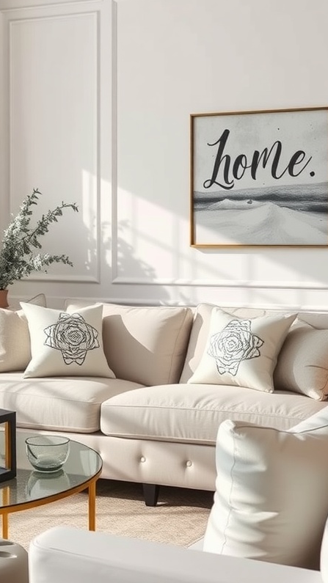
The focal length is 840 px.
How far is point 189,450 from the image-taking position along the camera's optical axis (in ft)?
12.0

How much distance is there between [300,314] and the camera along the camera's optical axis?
4210 mm

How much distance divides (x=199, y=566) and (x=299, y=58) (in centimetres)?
360

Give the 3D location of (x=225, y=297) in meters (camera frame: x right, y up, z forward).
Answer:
(0.35, -0.03, 4.78)

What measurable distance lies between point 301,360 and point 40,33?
2.72 m

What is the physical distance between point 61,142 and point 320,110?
5.28 ft

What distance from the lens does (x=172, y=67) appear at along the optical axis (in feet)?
15.9

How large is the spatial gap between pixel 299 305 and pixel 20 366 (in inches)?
60.2

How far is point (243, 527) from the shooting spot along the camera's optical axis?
1.53 metres

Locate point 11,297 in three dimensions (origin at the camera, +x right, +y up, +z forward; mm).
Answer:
(-965, -37, 5320)

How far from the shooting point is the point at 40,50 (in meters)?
5.20

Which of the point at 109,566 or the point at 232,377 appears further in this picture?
the point at 232,377

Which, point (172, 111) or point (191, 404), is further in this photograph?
point (172, 111)

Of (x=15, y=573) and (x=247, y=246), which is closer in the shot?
(x=15, y=573)

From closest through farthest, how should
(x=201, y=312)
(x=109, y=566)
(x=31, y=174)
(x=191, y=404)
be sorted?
(x=109, y=566), (x=191, y=404), (x=201, y=312), (x=31, y=174)

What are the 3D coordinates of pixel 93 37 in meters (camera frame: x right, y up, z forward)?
(-0.42, 1.52, 5.04)

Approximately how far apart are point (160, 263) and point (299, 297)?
0.85 m

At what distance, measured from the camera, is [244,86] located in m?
4.68

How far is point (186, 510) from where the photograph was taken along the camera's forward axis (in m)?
3.77

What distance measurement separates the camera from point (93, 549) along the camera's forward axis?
155 centimetres

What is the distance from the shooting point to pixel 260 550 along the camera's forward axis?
1.52m

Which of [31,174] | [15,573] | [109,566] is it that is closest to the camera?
[109,566]

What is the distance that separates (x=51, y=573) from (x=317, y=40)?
3637 millimetres
